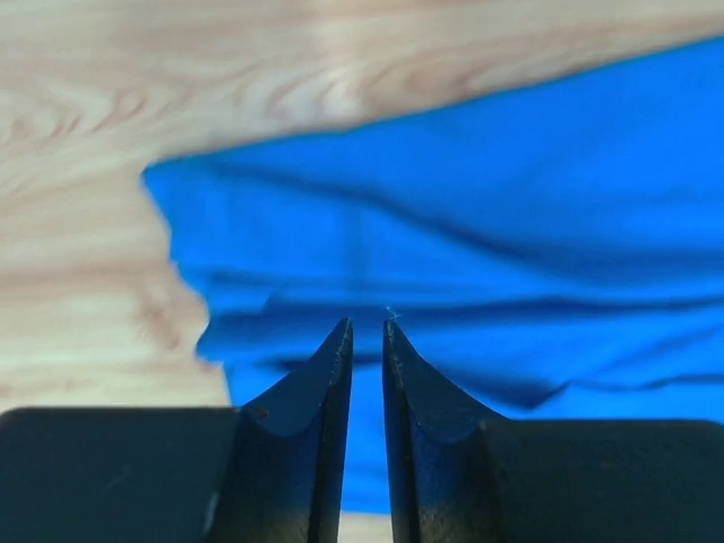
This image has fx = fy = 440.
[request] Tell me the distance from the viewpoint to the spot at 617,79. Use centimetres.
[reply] It's roughly 16.1 cm from the lens.
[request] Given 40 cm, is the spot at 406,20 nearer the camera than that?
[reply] yes
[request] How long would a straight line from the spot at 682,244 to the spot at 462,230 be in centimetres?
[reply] About 9.1 cm, straight-line.
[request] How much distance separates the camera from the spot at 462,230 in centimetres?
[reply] Roughly 18.4 cm from the viewpoint.
